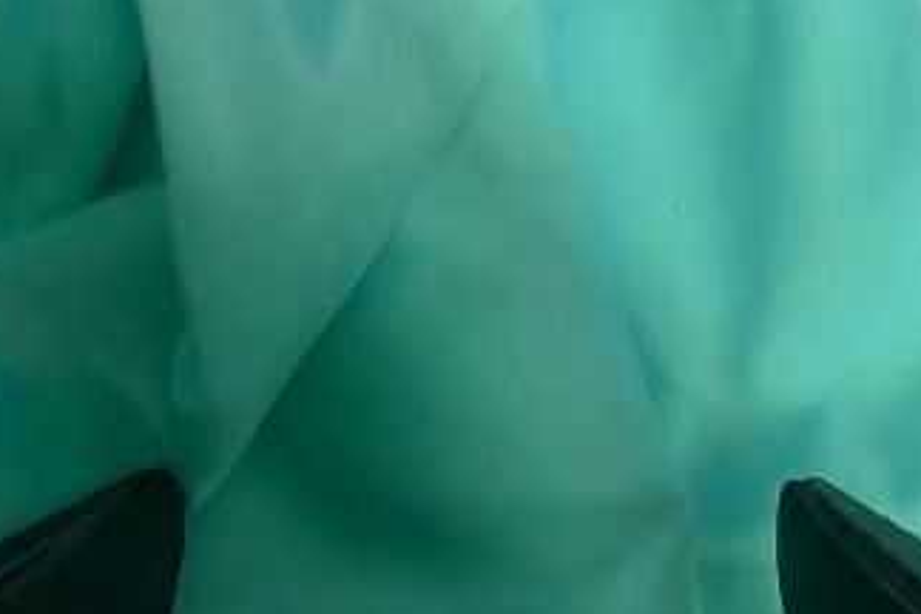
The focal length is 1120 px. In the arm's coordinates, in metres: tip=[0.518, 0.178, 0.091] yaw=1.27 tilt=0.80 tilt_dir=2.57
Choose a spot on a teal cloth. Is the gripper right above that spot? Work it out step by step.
Teal cloth: pixel (416, 112)
Going straight down, the gripper lands at: (482, 496)
Error right in the image: about -0.008 m
Error up in the image: about 0.051 m
Image right, in the arm's axes = (cos(yaw), sin(yaw)) = (cos(1.27), sin(1.27)) = (0.296, 0.955)
Image up, in the arm's axes = (-sin(yaw), cos(yaw)) = (-0.955, 0.296)
Move = error right * image right + error up * image up = -0.008 * (0.296, 0.955) + 0.051 * (-0.955, 0.296) = (-0.051, 0.007) m
Target = tip + move = (0.518, 0.178) + (-0.051, 0.007) = (0.467, 0.185) m
Length of the move = sqrt((-0.051)^2 + 0.007^2) = 0.051 m
Lined up (within 0.02 m)? 0.051 >= 0.02, so no
